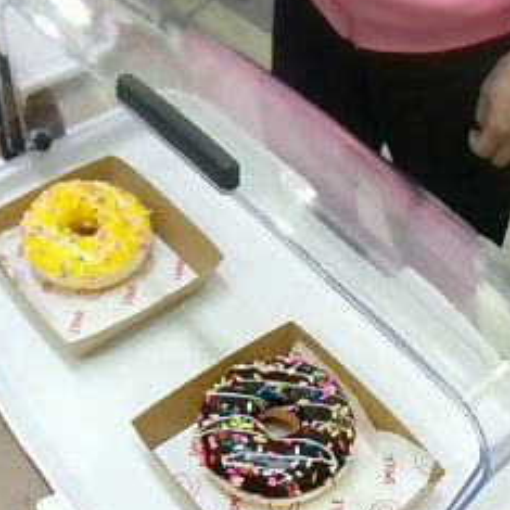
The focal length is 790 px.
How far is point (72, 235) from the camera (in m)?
0.541
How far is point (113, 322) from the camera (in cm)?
52.2
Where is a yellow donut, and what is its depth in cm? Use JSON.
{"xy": [85, 231], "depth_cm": 55.4}
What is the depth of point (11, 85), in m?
0.577
